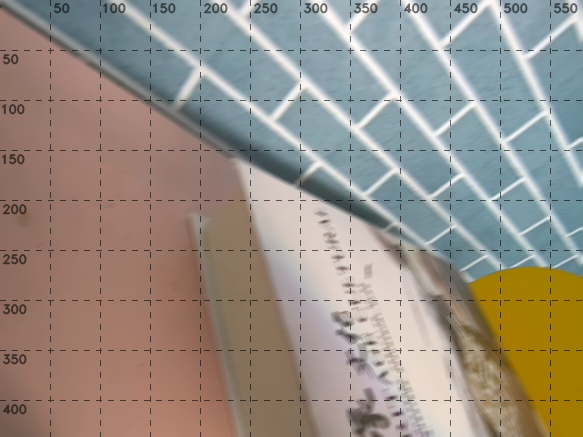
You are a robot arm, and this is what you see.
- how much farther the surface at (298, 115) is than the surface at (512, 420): 3.4 in
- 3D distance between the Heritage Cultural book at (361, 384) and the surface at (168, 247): 4.2 in
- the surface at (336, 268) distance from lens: 7.7 in
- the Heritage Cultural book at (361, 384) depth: 6.0 in
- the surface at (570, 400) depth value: 11.7 in
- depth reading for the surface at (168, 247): 7.2 in
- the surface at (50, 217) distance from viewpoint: 5.9 in
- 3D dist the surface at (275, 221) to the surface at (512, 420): 8.6 in
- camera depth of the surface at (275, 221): 7.1 in
